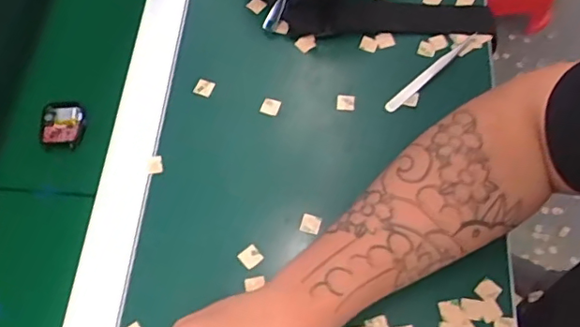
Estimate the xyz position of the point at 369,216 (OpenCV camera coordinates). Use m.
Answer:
(0.057, 0.038, 0.401)

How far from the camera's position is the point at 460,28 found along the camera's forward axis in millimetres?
554

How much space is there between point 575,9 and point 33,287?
59.11 inches

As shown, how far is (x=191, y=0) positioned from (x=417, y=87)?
240mm

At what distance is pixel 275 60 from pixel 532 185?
0.855 feet

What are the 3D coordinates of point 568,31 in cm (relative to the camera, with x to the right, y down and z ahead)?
(74.4, -35.3, 149.5)

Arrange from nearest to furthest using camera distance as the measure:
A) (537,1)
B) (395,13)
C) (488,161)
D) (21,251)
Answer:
(488,161) → (21,251) → (395,13) → (537,1)

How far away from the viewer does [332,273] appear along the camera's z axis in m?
0.382

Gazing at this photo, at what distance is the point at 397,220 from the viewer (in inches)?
15.58

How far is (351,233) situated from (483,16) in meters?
0.301

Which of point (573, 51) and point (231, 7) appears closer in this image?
point (231, 7)

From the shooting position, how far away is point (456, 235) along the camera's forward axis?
39.8 cm

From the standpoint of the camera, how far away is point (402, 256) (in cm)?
39.0

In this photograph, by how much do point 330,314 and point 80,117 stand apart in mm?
286

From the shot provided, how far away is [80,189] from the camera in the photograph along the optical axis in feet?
1.573

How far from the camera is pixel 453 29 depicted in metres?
0.552

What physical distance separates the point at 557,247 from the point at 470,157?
1005mm

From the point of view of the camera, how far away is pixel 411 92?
51.3 centimetres

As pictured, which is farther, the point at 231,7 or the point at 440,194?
the point at 231,7

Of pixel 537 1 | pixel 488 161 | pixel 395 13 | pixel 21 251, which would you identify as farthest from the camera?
pixel 537 1

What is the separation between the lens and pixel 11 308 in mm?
489

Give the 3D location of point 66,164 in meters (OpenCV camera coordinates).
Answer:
(-0.194, 0.001, 0.485)

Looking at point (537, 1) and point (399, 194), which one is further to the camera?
point (537, 1)
